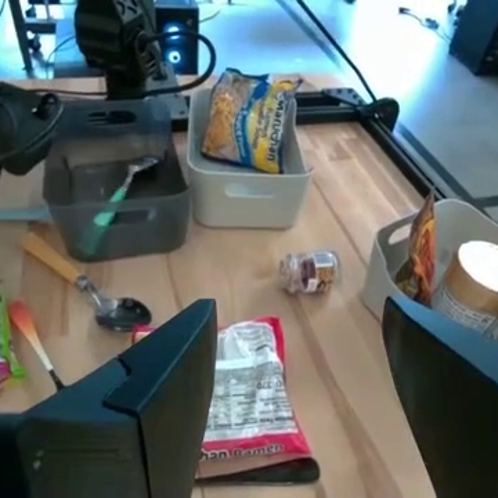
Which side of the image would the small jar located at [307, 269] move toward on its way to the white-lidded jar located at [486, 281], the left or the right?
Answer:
Right.
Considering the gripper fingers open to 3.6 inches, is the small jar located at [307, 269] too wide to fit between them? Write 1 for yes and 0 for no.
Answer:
0
